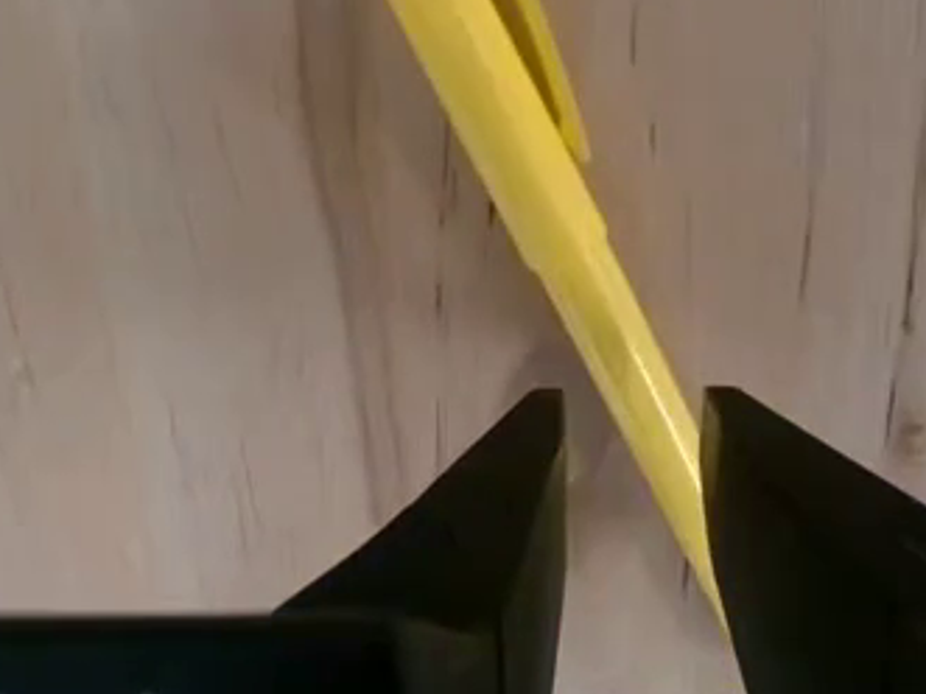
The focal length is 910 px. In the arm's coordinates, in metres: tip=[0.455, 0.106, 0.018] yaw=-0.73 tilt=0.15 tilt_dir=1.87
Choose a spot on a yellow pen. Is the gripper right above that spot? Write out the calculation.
Yellow pen: pixel (485, 74)
Where the gripper would land: (648, 383)
Offset right in the picture ≈ -0.020 m
Offset up in the picture ≈ 0.040 m
Picture right, in the arm's axes = (cos(yaw), sin(yaw)) = (cos(-0.73), sin(-0.73)) = (0.745, -0.667)
Picture up, in the arm's axes = (-sin(yaw), cos(yaw)) = (0.667, 0.745)
Move = offset right × picture right + offset up × picture up = -0.020 × (0.745, -0.667) + 0.040 × (0.667, 0.745) = (0.012, 0.043) m
Goal = tip + move = (0.455, 0.106) + (0.012, 0.043) = (0.467, 0.149) m
Length of the move = √(0.012² + 0.043²) = 0.045 m
Lined up (within 0.02 m)? 0.045 ≥ 0.02, so no
